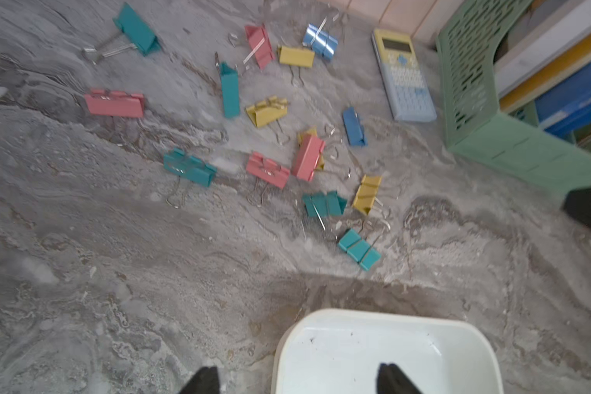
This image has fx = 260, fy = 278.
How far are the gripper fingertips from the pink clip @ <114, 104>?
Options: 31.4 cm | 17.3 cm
31.4 cm

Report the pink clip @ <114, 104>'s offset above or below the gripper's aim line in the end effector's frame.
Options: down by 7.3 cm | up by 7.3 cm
up by 7.3 cm

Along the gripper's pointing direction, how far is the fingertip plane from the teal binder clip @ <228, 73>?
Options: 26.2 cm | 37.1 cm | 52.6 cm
26.2 cm

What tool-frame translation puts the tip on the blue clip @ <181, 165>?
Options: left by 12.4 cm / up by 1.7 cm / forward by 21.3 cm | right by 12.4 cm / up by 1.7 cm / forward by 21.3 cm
left by 12.4 cm / up by 1.7 cm / forward by 21.3 cm

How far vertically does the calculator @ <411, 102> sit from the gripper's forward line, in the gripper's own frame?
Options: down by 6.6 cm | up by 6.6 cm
up by 6.6 cm

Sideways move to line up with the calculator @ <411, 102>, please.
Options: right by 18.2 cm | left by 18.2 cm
right by 18.2 cm

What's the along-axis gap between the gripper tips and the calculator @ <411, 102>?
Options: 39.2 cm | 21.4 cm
39.2 cm

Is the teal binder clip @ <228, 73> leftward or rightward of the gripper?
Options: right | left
left

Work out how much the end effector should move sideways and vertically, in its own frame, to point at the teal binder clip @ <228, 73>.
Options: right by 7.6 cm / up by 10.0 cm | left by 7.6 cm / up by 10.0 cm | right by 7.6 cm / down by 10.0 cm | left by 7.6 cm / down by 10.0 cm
left by 7.6 cm / up by 10.0 cm

